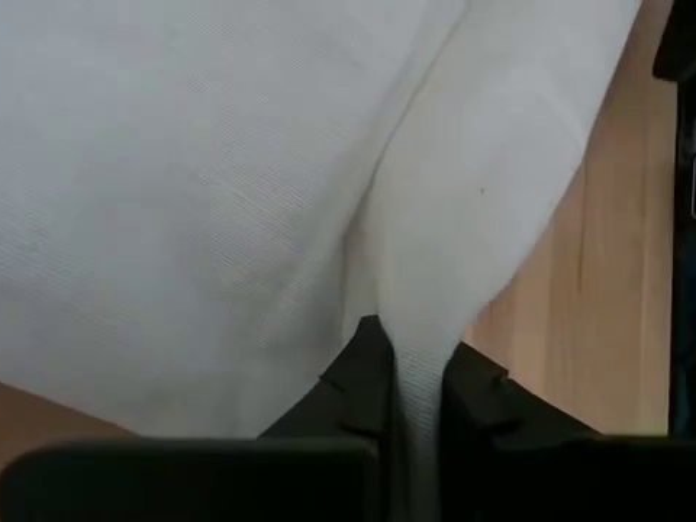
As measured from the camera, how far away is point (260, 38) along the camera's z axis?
0.373ft

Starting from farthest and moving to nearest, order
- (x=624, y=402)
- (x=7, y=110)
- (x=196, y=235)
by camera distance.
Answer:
(x=624, y=402), (x=196, y=235), (x=7, y=110)

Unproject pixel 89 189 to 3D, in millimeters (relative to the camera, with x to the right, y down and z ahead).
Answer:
(-50, -14, 91)

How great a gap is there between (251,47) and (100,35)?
33 mm

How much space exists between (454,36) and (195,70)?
81 millimetres

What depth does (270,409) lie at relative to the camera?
11.0 centimetres

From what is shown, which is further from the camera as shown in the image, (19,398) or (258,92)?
(258,92)

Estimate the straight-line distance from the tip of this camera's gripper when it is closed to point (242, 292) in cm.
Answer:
3.8

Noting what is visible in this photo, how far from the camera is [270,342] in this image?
112 millimetres

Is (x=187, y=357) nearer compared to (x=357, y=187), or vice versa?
(x=187, y=357)

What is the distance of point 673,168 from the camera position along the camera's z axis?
0.299 meters

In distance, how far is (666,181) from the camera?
290 millimetres

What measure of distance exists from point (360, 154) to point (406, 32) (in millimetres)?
40

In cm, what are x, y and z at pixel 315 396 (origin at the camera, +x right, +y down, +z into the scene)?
(-0.5, 2.0, 6.8)

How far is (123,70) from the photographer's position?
95mm

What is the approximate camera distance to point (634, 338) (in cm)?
25.0

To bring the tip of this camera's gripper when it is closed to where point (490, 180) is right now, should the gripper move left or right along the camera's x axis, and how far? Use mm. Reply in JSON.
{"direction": "right", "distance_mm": 26}

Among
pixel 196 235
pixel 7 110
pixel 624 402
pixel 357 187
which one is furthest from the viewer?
pixel 624 402

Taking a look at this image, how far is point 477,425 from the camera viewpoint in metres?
0.060

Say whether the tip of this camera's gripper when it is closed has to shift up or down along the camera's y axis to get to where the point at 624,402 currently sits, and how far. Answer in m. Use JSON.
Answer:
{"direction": "down", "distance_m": 0.053}

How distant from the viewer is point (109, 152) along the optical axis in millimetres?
93

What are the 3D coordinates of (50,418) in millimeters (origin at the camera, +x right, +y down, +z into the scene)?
(-55, 29, 87)

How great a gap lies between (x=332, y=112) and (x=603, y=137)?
0.580ft

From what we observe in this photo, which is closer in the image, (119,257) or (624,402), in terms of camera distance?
(119,257)

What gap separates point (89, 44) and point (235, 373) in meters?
0.074

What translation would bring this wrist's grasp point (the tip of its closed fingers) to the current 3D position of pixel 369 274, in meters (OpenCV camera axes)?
(-0.006, -0.017, 0.005)

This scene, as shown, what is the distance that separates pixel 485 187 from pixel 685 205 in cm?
25.1
